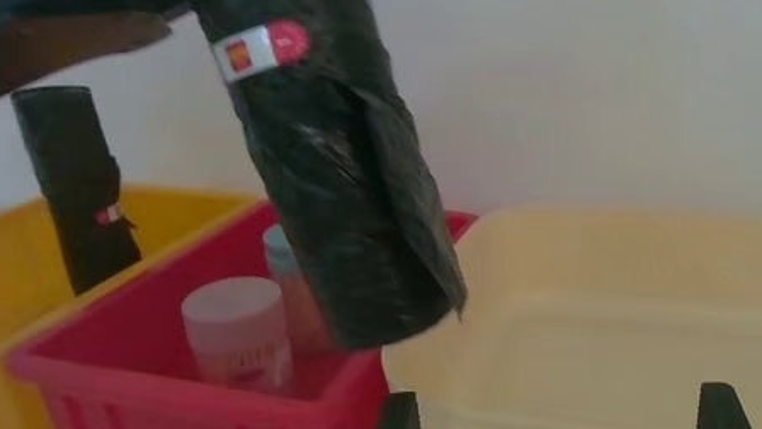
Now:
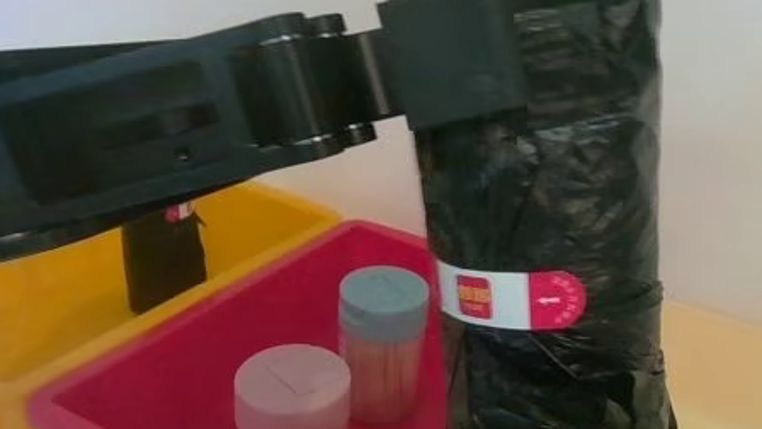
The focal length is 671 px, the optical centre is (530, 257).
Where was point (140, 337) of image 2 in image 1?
[92, 304]
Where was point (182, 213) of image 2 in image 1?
[112, 216]
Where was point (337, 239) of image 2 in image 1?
[256, 212]
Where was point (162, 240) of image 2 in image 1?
[97, 242]
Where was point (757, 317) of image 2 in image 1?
[633, 207]
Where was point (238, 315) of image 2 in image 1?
[178, 281]
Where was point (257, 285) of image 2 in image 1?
[190, 254]
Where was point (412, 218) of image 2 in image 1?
hidden
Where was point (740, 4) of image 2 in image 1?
out of view
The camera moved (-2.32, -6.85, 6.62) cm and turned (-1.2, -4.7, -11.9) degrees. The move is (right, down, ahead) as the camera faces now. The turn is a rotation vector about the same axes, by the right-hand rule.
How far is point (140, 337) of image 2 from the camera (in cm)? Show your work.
Same point in image 1: (92, 304)
Lens distortion: small
Without the rotation = (92, 304) rotated by (1.2, 4.7, 11.9) degrees = (167, 207)
Disparity in y = 207 - 337 = -130 px
Pixels from centre = 207 - 257 = -50 px
Depth = (focal length * move down - pixels from centre * move ahead) / disparity = (671 * (-6.85) - (-50) * 6.62) / (-130) = (-4596.35 - (-331)) / (-130) = -4265.35 / (-130) = 32.8 cm
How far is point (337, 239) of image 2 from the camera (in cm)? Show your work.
Same point in image 1: (256, 212)
Lens distortion: small
Without the rotation = (256, 212) rotated by (1.2, 4.7, 11.9) degrees = (333, 151)
Disparity in y = 151 - 239 = -88 px
Pixels from centre = 151 - 257 = -106 px
Depth = (focal length * move down - pixels from centre * move ahead) / disparity = (671 * (-6.85) - (-106) * 6.62) / (-88) = (-4596.35 - (-701.72)) / (-88) = -3894.63 / (-88) = 44.3 cm
